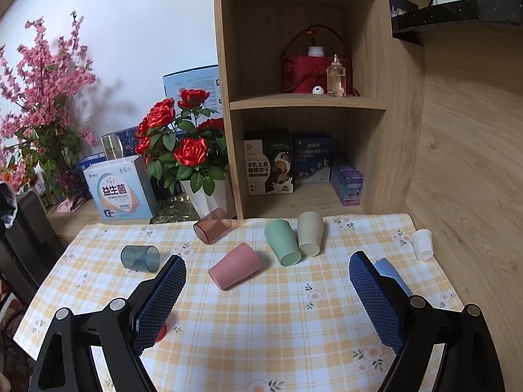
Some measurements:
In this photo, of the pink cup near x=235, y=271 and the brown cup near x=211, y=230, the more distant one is the brown cup.
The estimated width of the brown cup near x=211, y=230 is 3 in.
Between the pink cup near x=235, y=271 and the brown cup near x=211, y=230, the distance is 7 in.
